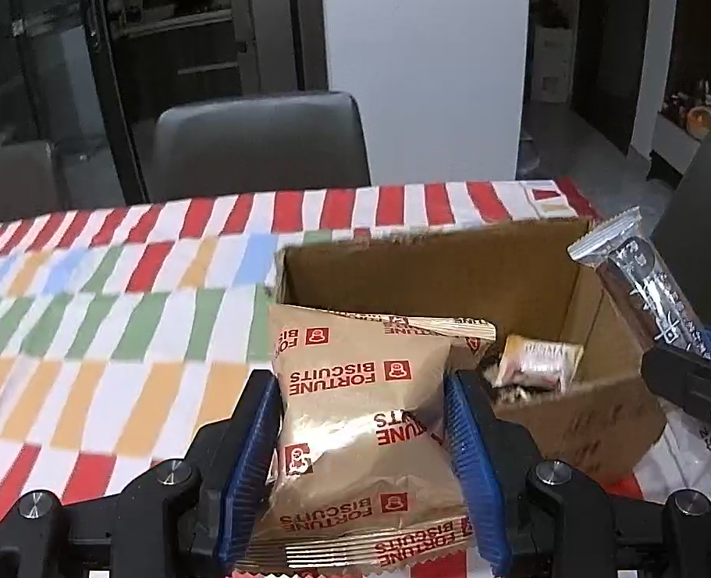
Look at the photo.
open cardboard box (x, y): (431, 269)
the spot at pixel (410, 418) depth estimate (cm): 9.7
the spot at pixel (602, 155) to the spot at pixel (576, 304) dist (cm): 263.0
